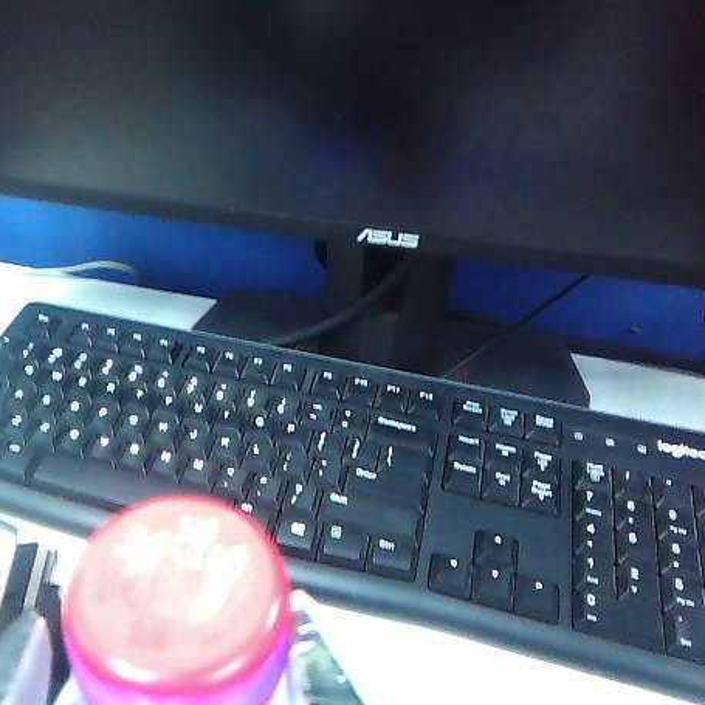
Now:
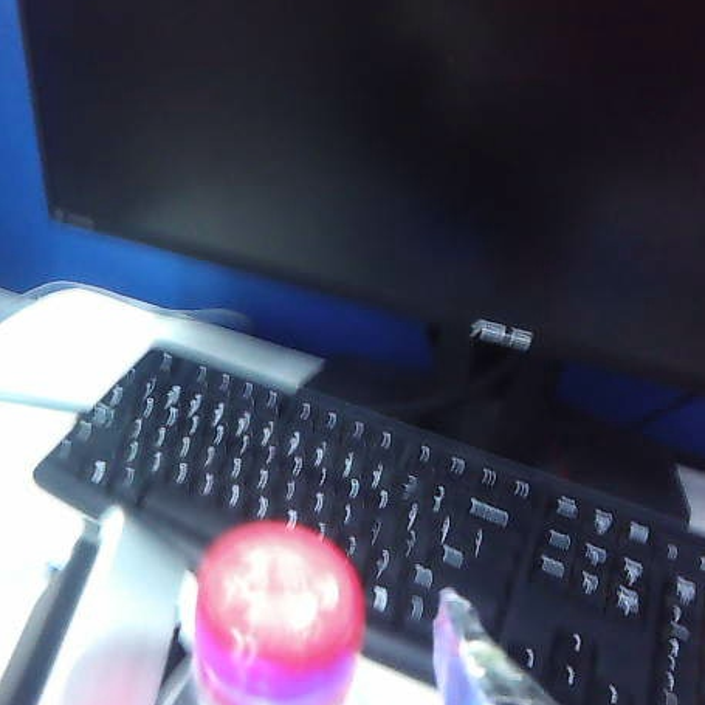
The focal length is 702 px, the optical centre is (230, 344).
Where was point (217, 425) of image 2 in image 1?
[107, 383]
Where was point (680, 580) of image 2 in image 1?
[589, 464]
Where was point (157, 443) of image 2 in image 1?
[42, 413]
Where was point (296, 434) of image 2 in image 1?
[193, 380]
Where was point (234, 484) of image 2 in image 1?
[132, 442]
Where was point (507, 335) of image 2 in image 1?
[393, 241]
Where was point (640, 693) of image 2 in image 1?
[564, 580]
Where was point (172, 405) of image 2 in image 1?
[55, 369]
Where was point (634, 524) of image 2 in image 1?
[539, 417]
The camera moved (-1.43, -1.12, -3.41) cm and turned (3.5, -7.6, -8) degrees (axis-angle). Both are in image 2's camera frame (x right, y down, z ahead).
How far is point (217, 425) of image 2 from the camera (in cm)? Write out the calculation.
Same point in image 1: (107, 383)
Lens distortion: small
With the camera's turn undone = (107, 383) rotated by (-3.5, 7.6, 8) degrees = (194, 414)
Shift in x = 194 − 217 = -23 px
Pixels from centre = 194 − 230 = -36 px
Depth = (focal length × move right − pixels from centre × move ahead) / shift = (702 × (-1.43) − (-36) × (-3.41)) / (-23) = (-1003.86 − 122.76) / (-23) = -1126.62 / (-23) = 49.0 cm
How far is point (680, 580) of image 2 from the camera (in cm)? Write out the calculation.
Same point in image 1: (589, 464)
Lens distortion: small
With the camera's turn undone = (589, 464) rotated by (-3.5, 7.6, 8) degrees = (696, 581)
Shift in x = 696 − 680 = 16 px
Pixels from centre = 696 − 230 = 466 px
Depth = (focal length × move right − pixels from centre × move ahead) / shift = (702 × (-1.43) − 466 × (-3.41)) / 16 = (-1003.86 − (-1589.06)) / 16 = 585.2 / 16 = 36.6 cm
